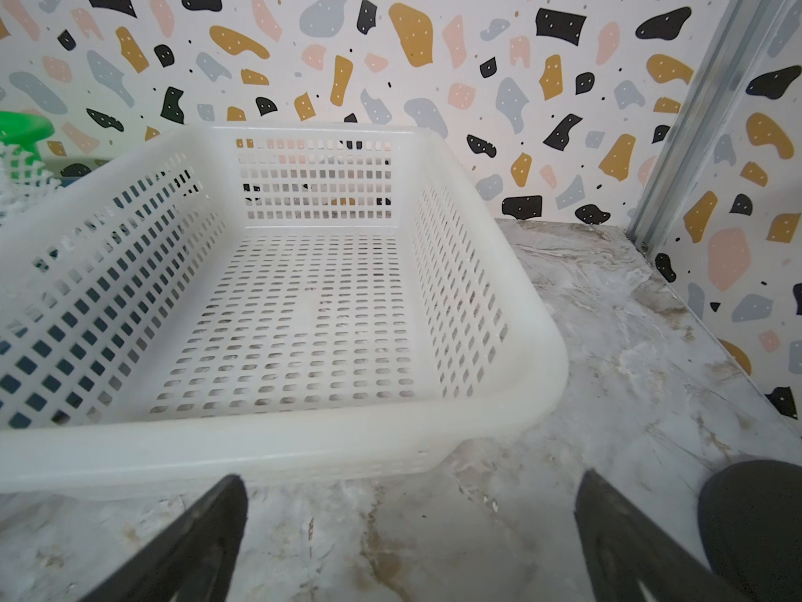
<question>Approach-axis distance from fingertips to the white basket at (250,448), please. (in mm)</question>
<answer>9 millimeters.</answer>
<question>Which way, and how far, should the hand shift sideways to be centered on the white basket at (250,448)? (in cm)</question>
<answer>Left 4.9 centimeters.</answer>
